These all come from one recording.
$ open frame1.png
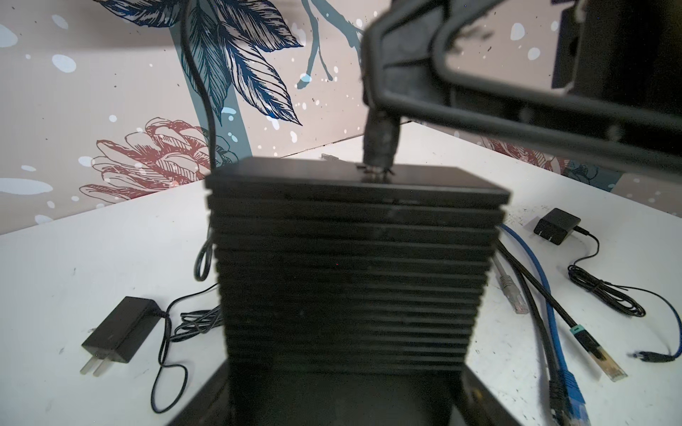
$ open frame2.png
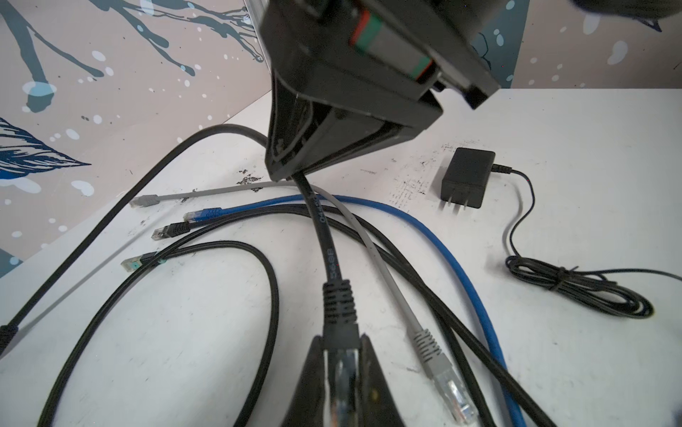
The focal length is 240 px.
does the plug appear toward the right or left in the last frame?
Right.
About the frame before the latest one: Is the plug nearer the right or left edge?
Left.
